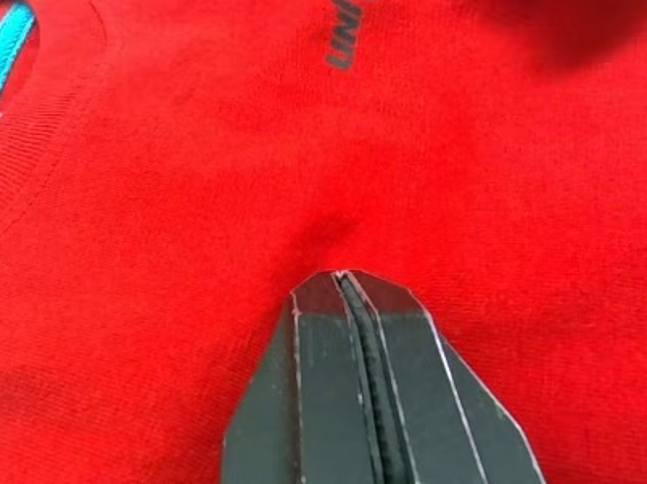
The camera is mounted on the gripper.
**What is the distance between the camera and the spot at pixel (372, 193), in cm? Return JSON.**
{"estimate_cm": 11}

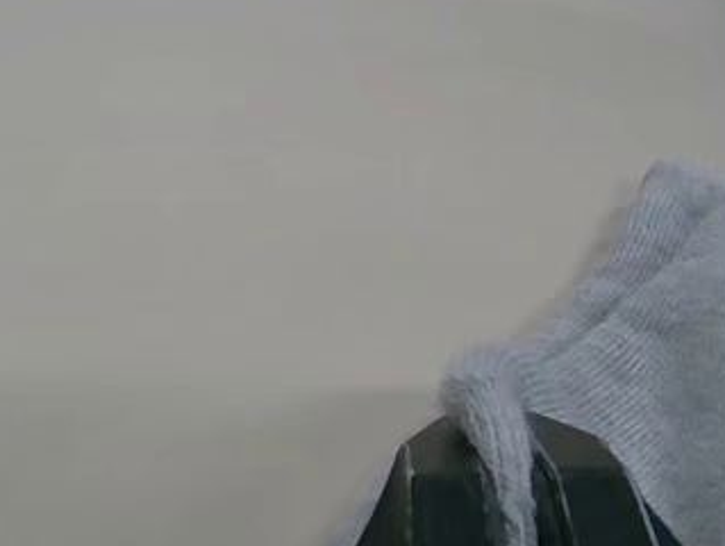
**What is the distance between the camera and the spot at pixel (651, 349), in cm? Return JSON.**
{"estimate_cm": 13}

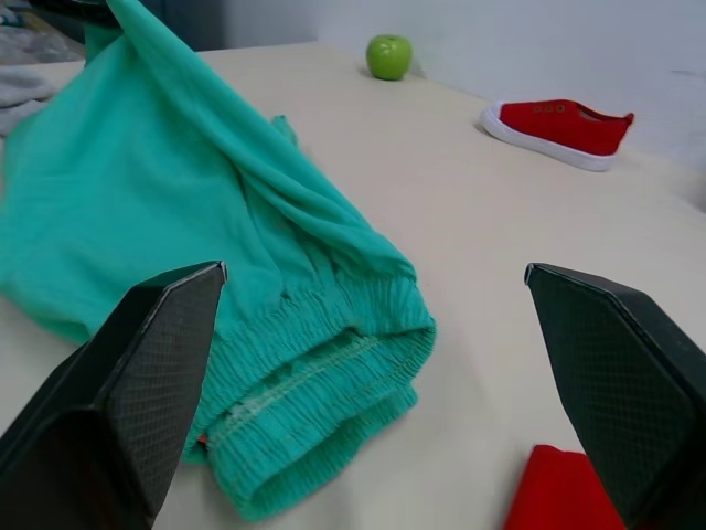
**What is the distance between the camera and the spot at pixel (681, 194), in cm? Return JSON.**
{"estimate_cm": 46}

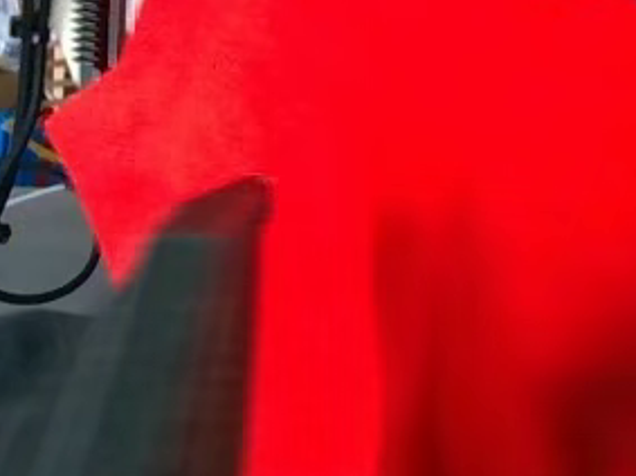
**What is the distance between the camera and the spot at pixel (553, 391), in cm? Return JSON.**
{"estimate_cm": 8}

